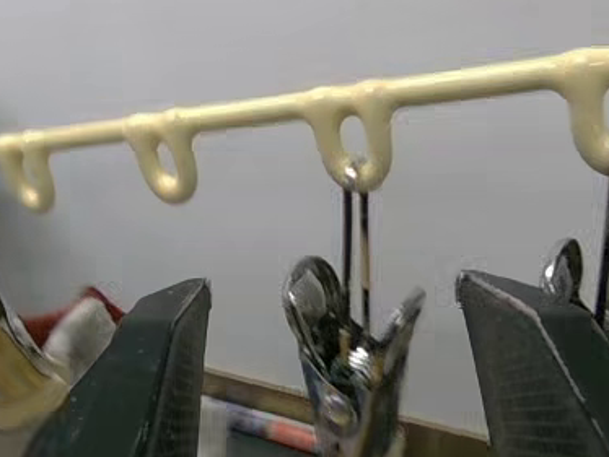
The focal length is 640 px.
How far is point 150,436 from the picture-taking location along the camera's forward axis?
0.214ft

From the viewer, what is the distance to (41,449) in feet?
0.21

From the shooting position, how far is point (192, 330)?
0.09 metres

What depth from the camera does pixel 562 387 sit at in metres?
0.07

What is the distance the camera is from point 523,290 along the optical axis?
93 mm

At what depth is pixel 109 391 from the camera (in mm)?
70

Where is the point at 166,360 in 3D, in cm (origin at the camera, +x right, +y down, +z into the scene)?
(-1.6, 1.6, 7.5)

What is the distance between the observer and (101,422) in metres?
0.07

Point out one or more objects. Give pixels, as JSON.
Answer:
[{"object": "bare metal clip", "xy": [352, 384]}]

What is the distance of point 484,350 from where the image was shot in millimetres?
100
